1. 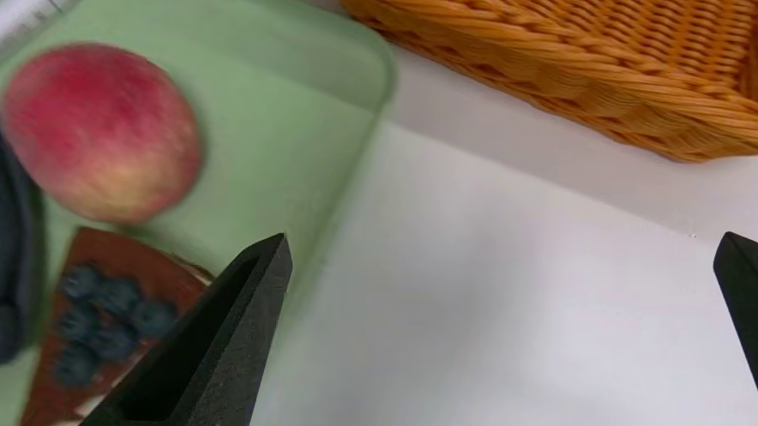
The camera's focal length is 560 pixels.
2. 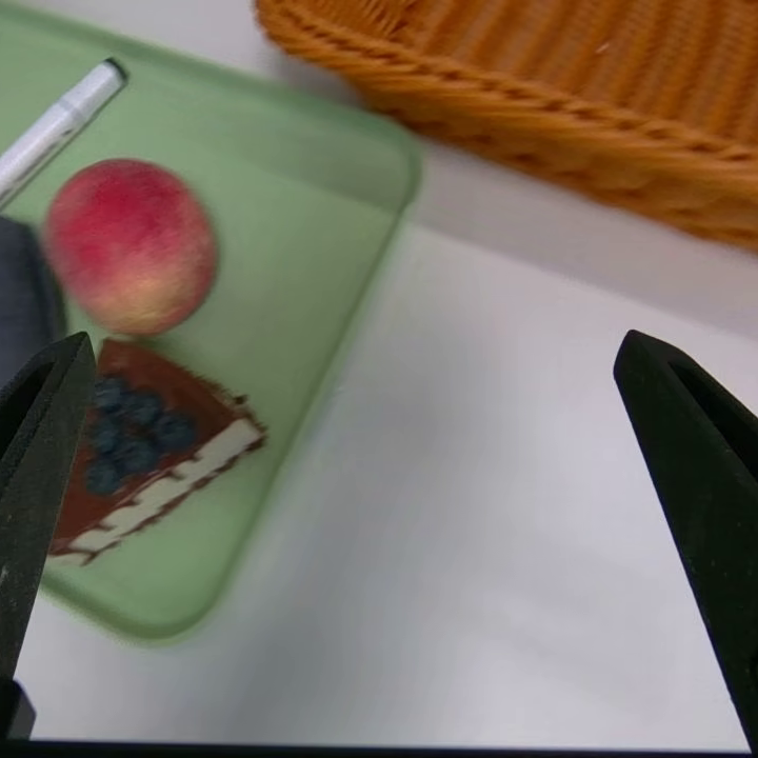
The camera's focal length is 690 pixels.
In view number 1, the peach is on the left.
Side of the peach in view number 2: left.
